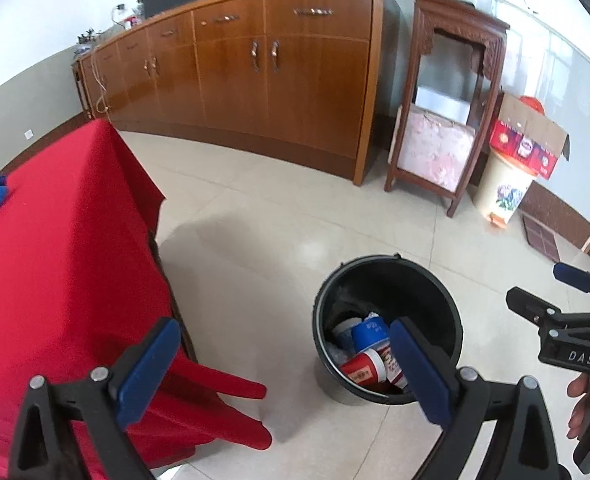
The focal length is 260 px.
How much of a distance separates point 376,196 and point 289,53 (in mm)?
627

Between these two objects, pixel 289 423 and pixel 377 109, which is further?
pixel 377 109

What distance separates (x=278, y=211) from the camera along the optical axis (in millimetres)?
871

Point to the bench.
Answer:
(58, 254)

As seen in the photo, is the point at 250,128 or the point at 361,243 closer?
the point at 361,243

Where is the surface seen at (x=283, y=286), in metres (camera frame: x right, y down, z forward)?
(-0.030, 0.120, 0.663)

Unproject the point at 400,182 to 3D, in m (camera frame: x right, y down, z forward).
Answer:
(0.460, -0.252, 1.035)

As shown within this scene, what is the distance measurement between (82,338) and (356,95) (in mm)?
914

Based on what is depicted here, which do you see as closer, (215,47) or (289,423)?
(289,423)

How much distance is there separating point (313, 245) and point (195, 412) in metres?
0.617

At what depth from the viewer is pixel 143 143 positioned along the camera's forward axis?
1343 mm

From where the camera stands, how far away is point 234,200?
0.911 metres

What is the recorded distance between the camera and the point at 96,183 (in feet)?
0.727

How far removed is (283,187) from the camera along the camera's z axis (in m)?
0.966

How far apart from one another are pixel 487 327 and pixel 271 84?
1112mm

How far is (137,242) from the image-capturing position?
0.333m

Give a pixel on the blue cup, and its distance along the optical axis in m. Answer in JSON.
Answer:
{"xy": [368, 331], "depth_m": 0.440}

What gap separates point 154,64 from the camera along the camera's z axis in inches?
39.03

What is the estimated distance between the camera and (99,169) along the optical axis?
0.817 ft
